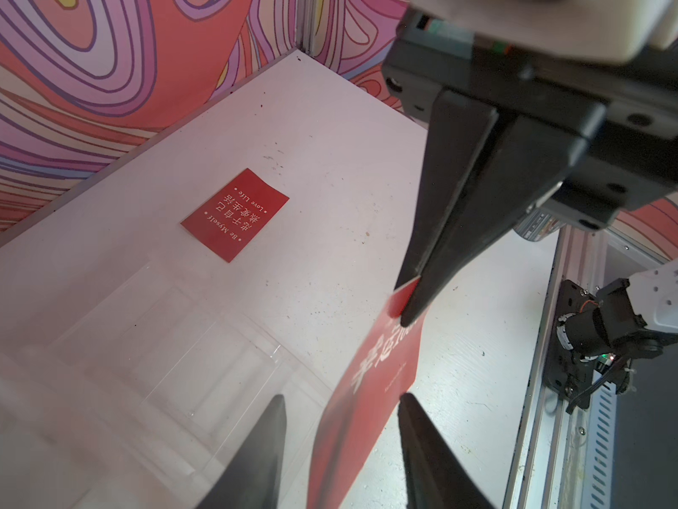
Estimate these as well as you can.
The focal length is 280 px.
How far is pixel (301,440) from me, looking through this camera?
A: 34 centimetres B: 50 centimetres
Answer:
A
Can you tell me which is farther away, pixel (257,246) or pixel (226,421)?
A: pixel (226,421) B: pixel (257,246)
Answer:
B
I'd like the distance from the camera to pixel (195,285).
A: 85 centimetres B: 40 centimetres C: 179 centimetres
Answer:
B
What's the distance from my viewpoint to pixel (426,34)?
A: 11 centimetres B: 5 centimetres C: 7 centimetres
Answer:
A
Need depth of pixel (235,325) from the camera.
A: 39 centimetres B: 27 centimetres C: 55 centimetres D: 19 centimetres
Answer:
A
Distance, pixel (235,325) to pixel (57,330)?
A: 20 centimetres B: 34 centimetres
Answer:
A
